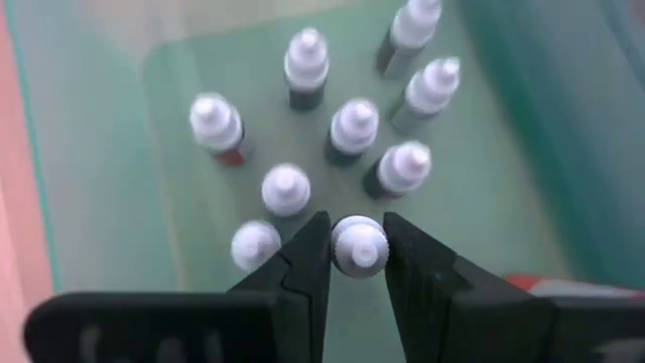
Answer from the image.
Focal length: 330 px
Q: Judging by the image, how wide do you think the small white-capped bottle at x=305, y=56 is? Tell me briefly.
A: Approximately 1.7 cm.
